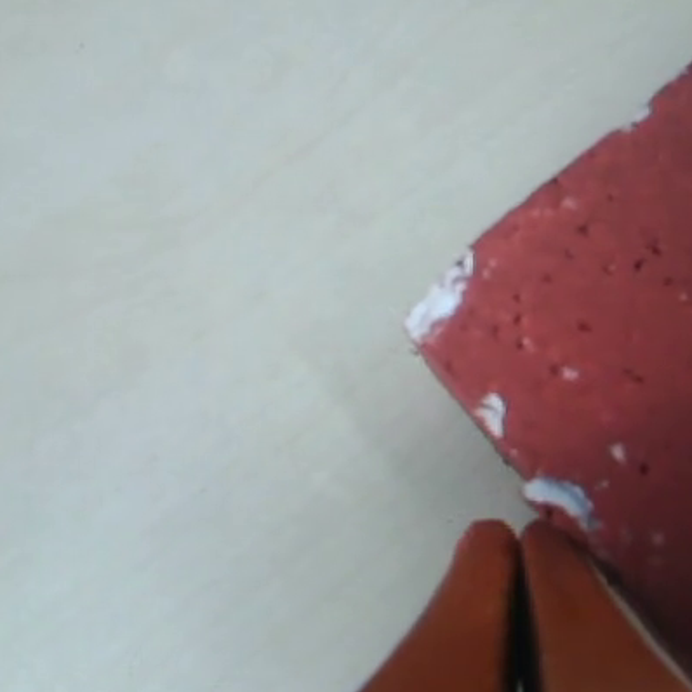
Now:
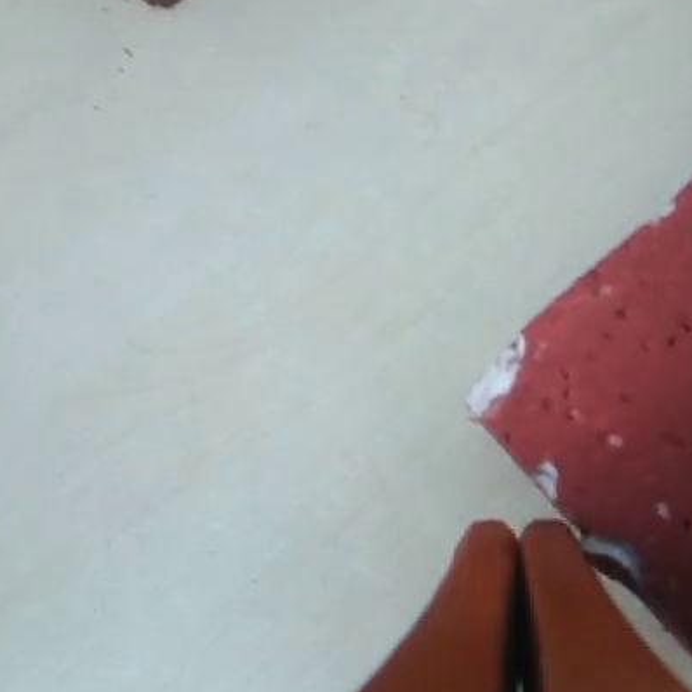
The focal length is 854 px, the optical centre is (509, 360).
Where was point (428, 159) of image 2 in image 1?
[399, 17]
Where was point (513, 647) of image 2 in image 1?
on the gripper
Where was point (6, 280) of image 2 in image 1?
out of view
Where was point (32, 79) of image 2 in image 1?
out of view
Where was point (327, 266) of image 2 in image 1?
[279, 134]
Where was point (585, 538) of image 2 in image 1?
moved
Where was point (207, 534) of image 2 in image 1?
[136, 430]
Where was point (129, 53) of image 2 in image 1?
out of view
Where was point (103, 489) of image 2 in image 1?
[12, 375]
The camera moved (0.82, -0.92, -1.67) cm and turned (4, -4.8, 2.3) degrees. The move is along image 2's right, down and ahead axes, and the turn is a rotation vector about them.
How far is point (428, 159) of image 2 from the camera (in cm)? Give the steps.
Match in image 1: (399, 17)
Lens distortion: small
Without the rotation = (399, 17) rotated by (-4, 4.8, -2.3) degrees = (461, 90)
Disparity in y = 90 − 159 = -69 px
Pixels from centre = 90 − 360 = -270 px
Depth = (focal length × move down − pixels from centre × move ahead) / disparity = (854 × (-0.92) − (-270) × (-1.67)) / (-69) = (-785.68 − 450.9) / (-69) = -1236.58 / (-69) = 17.9 cm
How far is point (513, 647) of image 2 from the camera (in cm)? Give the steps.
Match in image 1: it moves with the camera, so can't triangulate
Depth ≈ 9.4 cm
